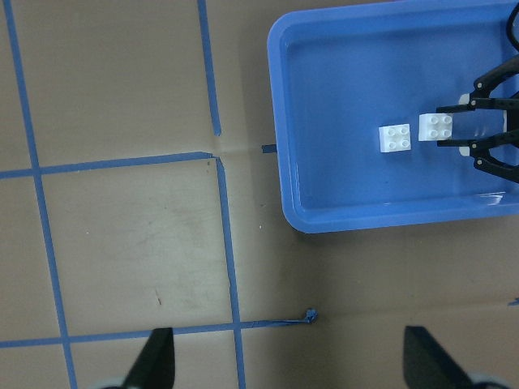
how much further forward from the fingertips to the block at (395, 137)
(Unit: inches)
Around 12.5 in

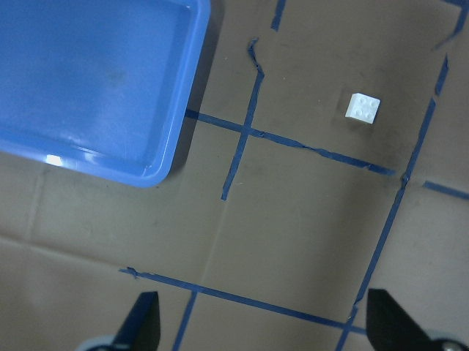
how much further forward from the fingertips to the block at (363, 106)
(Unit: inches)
Around 11.7 in

